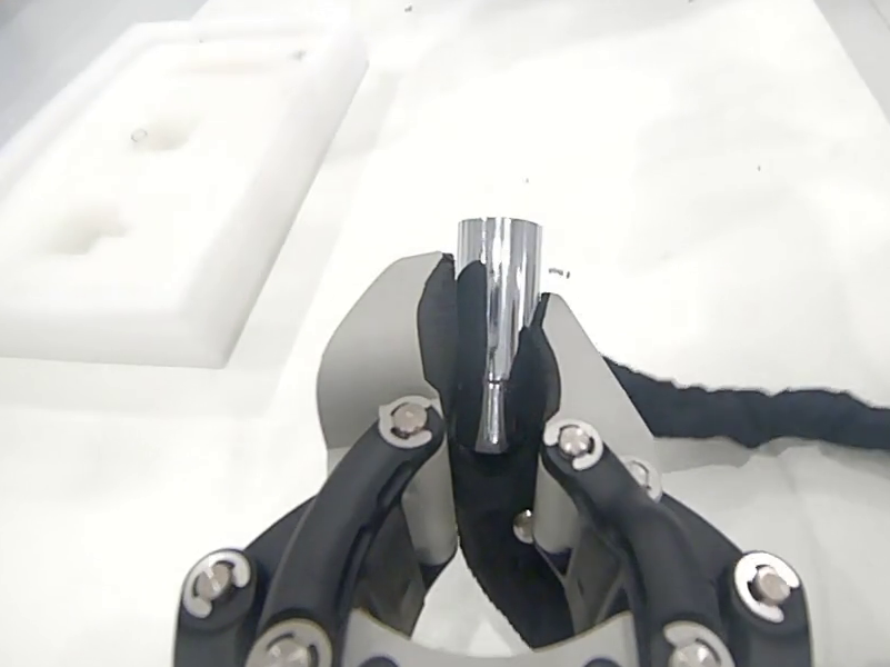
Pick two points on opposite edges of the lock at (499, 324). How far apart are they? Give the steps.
Physical size ≈ 5.1 cm
Opposite edges: (499, 217), (499, 447)
Size in pixels = 447 − 217 = 230 px
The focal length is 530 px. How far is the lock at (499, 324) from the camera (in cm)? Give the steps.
Distance from the camera = focal length × physical size / size in pixels = 530 × 5.1 / 230 = 11.8 cm
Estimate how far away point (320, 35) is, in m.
0.407
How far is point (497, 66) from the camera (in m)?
0.419
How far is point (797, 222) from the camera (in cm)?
28.7
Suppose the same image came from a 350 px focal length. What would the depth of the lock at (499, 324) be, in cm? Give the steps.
Distance from the camera = focal length × physical size / size in pixels = 350 × 5.1 / 230 = 7.8 cm
